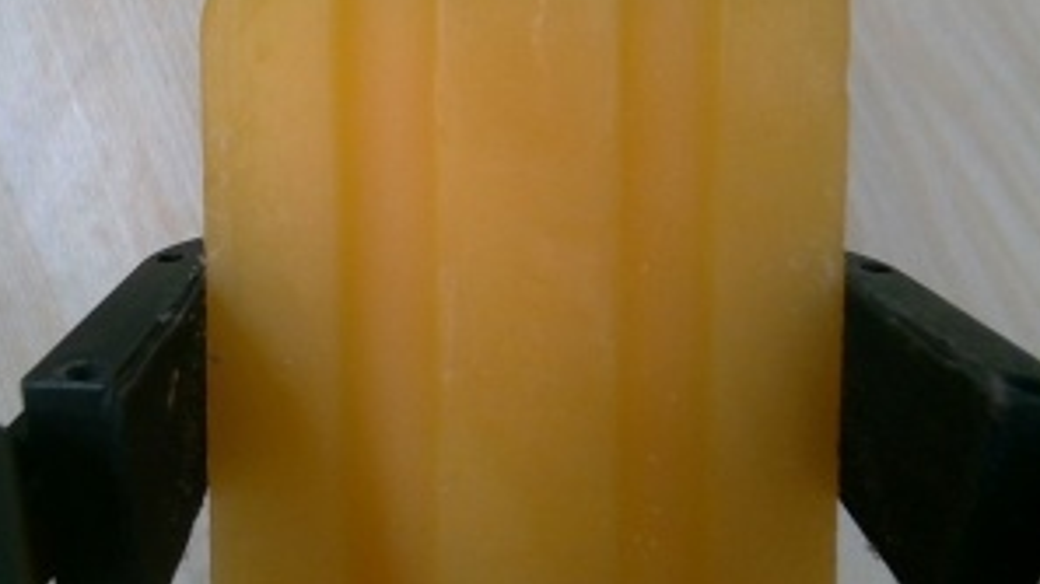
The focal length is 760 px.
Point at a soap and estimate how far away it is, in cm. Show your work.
Position in the image: (523, 96)
Edges: (208, 278), (842, 278)
Size in pixels = 842 - 208 = 634 px
Physical size ≈ 6.6 cm
Distance = focal length * physical size / size in pixels = 760 * 6.6 / 634 = 7.9 cm
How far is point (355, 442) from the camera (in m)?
0.08
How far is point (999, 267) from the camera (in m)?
0.16
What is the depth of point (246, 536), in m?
0.08
